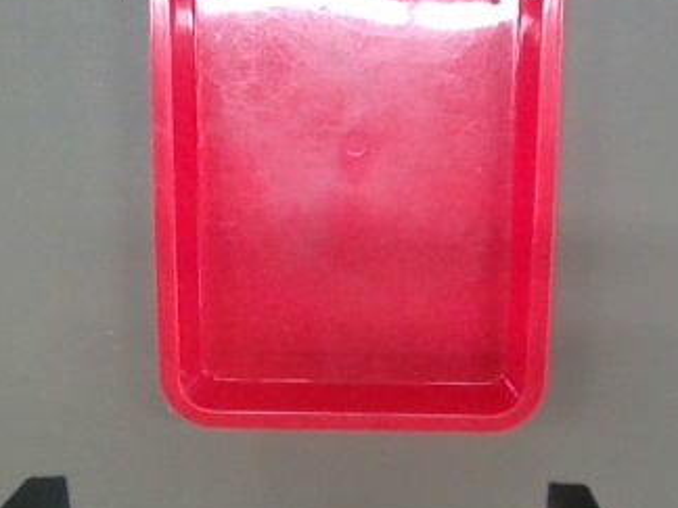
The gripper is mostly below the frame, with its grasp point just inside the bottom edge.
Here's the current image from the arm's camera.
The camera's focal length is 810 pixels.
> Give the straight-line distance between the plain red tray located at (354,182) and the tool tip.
40.6 cm
